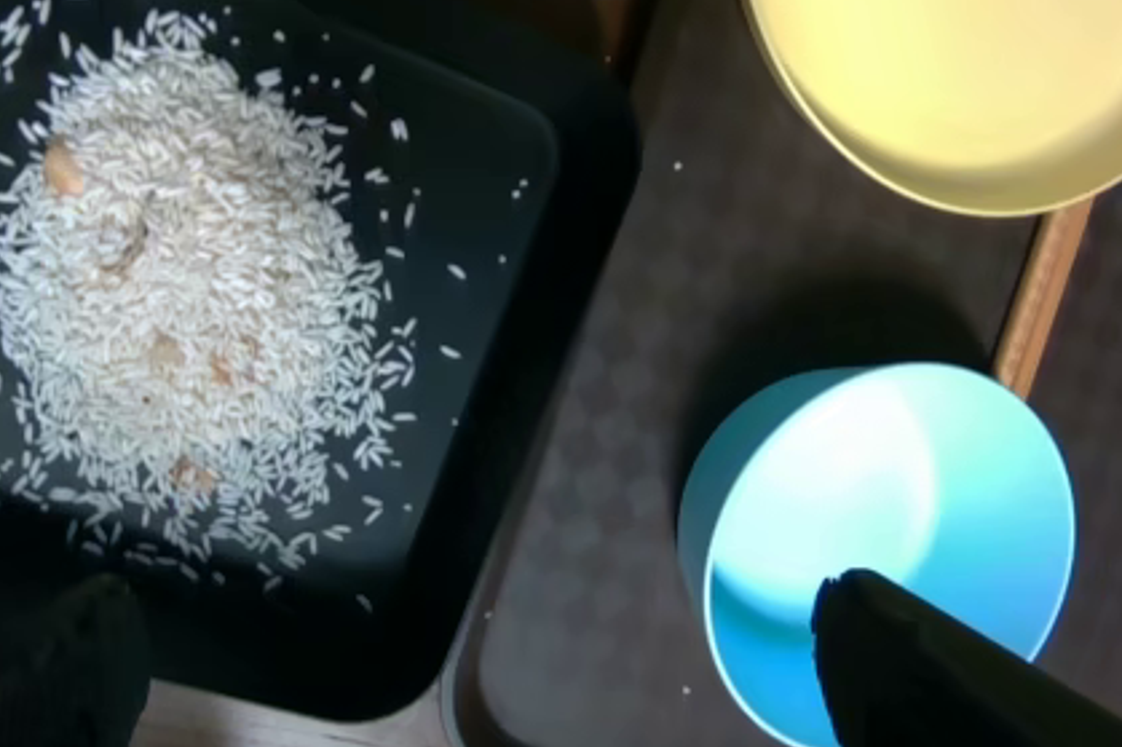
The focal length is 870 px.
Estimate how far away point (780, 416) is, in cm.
25.6
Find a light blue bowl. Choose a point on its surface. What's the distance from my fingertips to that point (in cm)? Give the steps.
Where the fingertips would meet: at (466, 621), depth ≈ 9.5 cm
Light blue bowl: at (882, 469), depth ≈ 29.6 cm
Ahead = object depth - fingertip depth = 29.6 - 9.5 = 20.1 cm
Right of the fingertips ≈ 14.0 cm
Down from the fingertips ≈ 2.0 cm
Straight-line distance = √(ahead² + right² + down²) = √(20.1² + 14.0² + 2.0²) = 24.6 cm
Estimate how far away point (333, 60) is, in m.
0.246
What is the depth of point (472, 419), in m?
0.267
